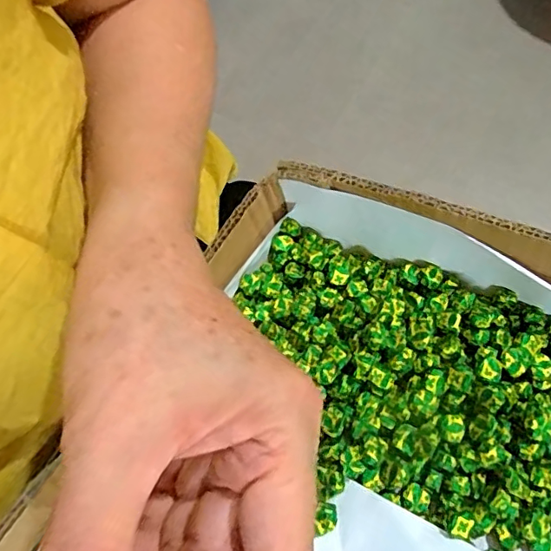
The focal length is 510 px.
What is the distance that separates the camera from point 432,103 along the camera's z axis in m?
0.814

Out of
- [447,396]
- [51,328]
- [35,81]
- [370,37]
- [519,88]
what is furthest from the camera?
[370,37]

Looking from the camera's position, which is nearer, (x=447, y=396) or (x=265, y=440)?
(x=265, y=440)

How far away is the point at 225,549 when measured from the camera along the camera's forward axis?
160 millimetres

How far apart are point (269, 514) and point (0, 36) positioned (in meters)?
0.157

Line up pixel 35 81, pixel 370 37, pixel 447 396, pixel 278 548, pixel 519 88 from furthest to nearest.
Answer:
pixel 370 37, pixel 519 88, pixel 447 396, pixel 35 81, pixel 278 548

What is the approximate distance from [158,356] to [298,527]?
5.9cm

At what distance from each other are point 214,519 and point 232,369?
0.144 feet

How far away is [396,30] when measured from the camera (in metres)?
0.866

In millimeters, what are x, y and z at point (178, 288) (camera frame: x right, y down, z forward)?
(-27, 3, 164)

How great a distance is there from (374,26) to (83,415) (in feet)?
3.009

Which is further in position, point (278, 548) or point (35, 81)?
point (35, 81)

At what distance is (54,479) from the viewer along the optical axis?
9.36 inches

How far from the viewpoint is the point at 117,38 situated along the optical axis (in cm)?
25.2

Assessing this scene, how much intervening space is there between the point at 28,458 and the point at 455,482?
0.601ft

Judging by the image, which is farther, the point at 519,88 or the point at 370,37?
the point at 370,37

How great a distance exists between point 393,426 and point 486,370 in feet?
0.165

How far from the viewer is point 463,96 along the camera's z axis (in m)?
0.799

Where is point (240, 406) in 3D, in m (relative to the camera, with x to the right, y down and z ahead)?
(-0.008, 0.035, 0.153)

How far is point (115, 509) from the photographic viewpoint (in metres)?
0.142

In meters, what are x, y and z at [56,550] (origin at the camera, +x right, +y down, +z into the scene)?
(-0.047, 0.061, 0.138)

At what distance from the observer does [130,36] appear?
25.3cm

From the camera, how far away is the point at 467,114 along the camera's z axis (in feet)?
2.617
